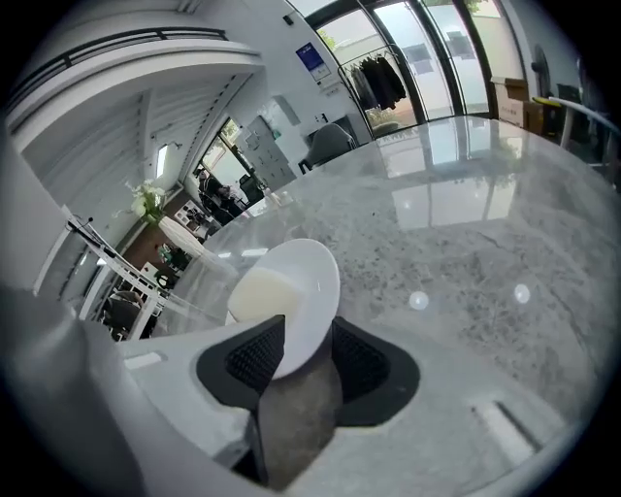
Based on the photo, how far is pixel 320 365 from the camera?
9.3 centimetres

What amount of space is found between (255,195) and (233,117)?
1968mm

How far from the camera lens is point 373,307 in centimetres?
10.2

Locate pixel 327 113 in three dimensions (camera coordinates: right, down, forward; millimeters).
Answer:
(363, -2401, 2092)

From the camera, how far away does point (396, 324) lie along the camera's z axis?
0.088m

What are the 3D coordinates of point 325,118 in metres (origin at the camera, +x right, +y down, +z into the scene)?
(0.333, -2.333, 2.177)

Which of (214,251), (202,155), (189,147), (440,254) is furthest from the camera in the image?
(202,155)

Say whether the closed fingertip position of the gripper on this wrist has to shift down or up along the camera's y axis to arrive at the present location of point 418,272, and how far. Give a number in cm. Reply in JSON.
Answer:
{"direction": "up", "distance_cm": 3.3}

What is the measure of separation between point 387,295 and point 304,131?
119.91 inches

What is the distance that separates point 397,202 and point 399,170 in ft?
0.285

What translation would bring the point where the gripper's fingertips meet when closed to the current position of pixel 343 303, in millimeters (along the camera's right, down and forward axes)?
(37, -5, 12)

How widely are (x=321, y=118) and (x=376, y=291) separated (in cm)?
316.9

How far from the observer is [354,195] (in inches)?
8.39

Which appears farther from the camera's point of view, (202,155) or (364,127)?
(202,155)

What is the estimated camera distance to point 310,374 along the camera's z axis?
9.1cm

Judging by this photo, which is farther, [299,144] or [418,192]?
[299,144]

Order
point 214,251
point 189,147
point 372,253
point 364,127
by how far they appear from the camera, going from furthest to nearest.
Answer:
point 189,147
point 364,127
point 214,251
point 372,253

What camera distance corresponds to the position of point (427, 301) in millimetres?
82

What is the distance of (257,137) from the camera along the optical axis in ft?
7.956

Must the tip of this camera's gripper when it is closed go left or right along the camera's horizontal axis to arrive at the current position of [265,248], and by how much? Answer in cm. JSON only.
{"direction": "left", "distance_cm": 6.7}

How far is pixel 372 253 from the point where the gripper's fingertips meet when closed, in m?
0.088

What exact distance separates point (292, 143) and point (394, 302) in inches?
115.95

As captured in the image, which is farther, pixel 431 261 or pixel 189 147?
pixel 189 147

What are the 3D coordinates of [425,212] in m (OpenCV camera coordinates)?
(0.122, -0.036, 0.126)

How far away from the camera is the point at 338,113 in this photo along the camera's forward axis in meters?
2.045

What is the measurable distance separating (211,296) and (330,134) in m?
1.492

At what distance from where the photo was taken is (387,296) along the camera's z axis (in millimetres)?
101
